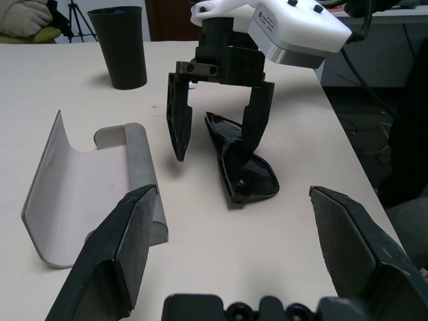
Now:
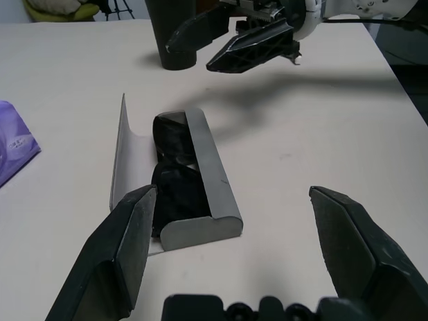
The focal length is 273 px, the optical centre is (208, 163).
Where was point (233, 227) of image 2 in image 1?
[157, 232]
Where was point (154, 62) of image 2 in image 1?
[105, 82]
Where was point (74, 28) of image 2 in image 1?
[28, 50]
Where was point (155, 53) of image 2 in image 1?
[106, 74]
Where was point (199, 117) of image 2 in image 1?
[138, 132]
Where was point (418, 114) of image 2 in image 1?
[339, 126]
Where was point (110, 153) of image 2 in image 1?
hidden
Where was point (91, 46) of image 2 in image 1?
[43, 67]
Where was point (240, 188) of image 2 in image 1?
[173, 197]
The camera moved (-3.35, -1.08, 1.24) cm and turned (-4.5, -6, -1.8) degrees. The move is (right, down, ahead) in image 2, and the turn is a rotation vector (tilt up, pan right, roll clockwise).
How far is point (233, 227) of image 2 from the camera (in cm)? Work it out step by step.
In image 1: (157, 232)
Lens distortion: small
Corrected for the turn = (157, 232) rotated by (4.5, 6, 1.8) degrees = (185, 208)
Disparity in x = 185 - 233 = -48 px
Pixels from centre = 185 - 208 = -23 px
Depth = (focal length * move right - pixels from centre * move ahead) / disparity = (273 * (-3.35) - (-23) * 1.24) / (-48) = (-914.55 - (-28.52)) / (-48) = -886.03 / (-48) = 18.5 cm
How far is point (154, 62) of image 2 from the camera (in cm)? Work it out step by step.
In image 1: (105, 82)
Lens distortion: small
Corrected for the turn = (105, 82) rotated by (4.5, 6, 1.8) degrees = (137, 58)
Disparity in x = 137 - 154 = -17 px
Pixels from centre = 137 - 208 = -71 px
Depth = (focal length * move right - pixels from centre * move ahead) / disparity = (273 * (-3.35) - (-71) * 1.24) / (-17) = (-914.55 - (-88.04)) / (-17) = -826.51 / (-17) = 48.6 cm
